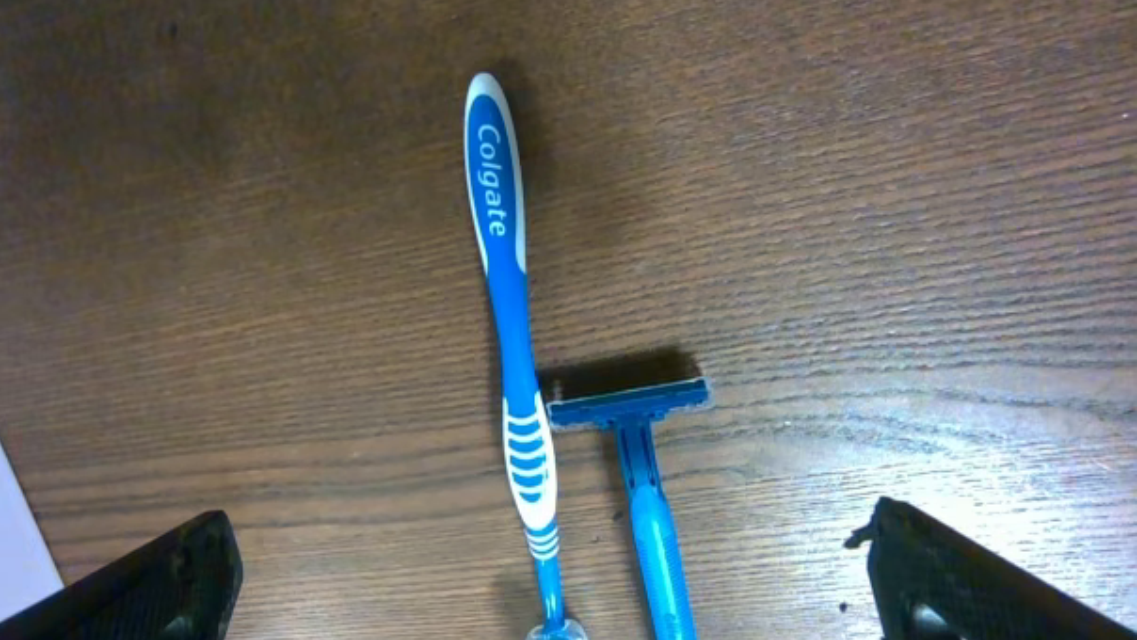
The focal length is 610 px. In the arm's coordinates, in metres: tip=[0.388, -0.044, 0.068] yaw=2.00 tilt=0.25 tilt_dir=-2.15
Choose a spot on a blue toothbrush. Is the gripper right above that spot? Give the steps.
Blue toothbrush: pixel (518, 400)
Going straight down, the gripper lands at: (564, 402)
Offset right in the picture ≈ -0.012 m
Offset up in the picture ≈ 0.001 m
Picture right, in the arm's axes = (cos(yaw), sin(yaw)) = (cos(2.00), sin(2.00)) = (-0.416, 0.909)
Picture up, in the arm's axes = (-sin(yaw), cos(yaw)) = (-0.909, -0.416)
Move = offset right × picture right + offset up × picture up = -0.012 × (-0.416, 0.909) + 0.001 × (-0.909, -0.416) = (0.004, -0.011) m
Goal = tip + move = (0.388, -0.044) + (0.004, -0.011) = (0.392, -0.055) m
Length of the move = √(0.004² + (-0.011)²) = 0.012 m
Lined up (within 0.02 m)? 0.012 < 0.02, so yes
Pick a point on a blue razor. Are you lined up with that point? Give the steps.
Blue razor: pixel (639, 458)
Going straight down, the gripper lands at: (564, 402)
Offset right in the picture ≈ 0.020 m
Offset up in the picture ≈ -0.012 m
Picture right, in the arm's axes = (cos(yaw), sin(yaw)) = (cos(2.00), sin(2.00)) = (-0.416, 0.909)
Picture up, in the arm's axes = (-sin(yaw), cos(yaw)) = (-0.909, -0.416)
Move = offset right × picture right + offset up × picture up = 0.020 × (-0.416, 0.909) + (-0.012) × (-0.909, -0.416) = (0.003, 0.023) m
Goal = tip + move = (0.388, -0.044) + (0.003, 0.023) = (0.391, -0.021) m
Length of the move = √(0.003² + 0.023²) = 0.023 m
Lined up (within 0.02 m)? 0.023 ≥ 0.02, so no
